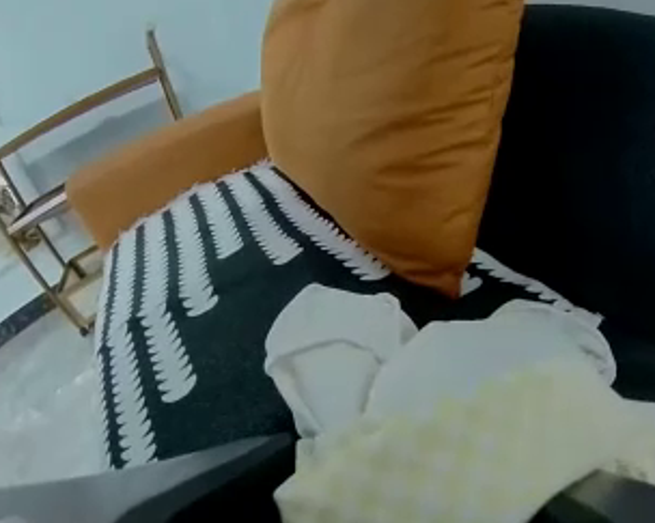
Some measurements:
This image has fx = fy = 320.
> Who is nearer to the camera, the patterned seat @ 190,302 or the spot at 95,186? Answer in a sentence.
In the comparison between the patterned seat @ 190,302 and the spot at 95,186, the closer to the camera is the patterned seat @ 190,302.
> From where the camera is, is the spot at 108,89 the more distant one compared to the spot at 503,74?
Yes.
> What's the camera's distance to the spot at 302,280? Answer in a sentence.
In camera coordinates, the spot at 302,280 has a depth of 40.1 cm.
